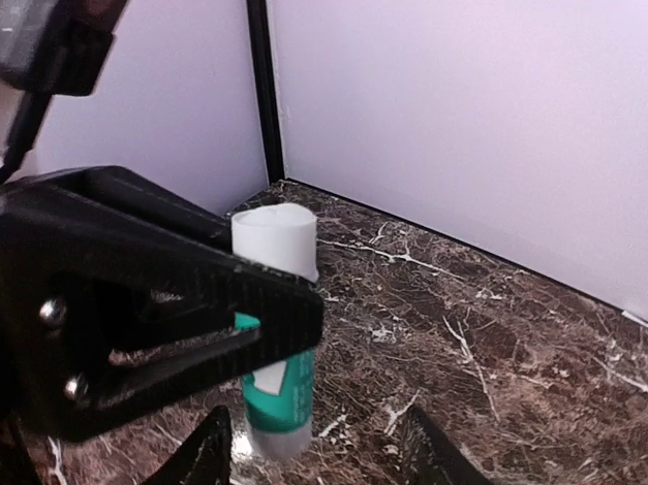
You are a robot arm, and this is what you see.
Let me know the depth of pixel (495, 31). About 0.400 metres from the camera.
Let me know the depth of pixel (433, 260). About 0.564 metres from the camera.
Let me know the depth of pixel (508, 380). About 0.383 metres from the camera.
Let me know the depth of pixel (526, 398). About 0.359 metres from the camera.
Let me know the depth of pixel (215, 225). About 0.102 metres from the camera.
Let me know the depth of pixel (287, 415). About 0.097 metres from the camera.
